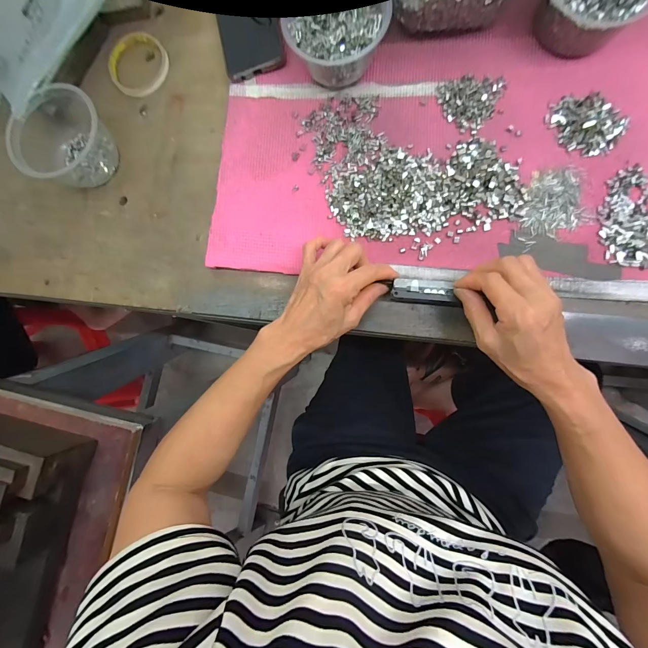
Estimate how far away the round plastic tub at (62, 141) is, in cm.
40.5
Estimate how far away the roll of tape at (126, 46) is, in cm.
43.4
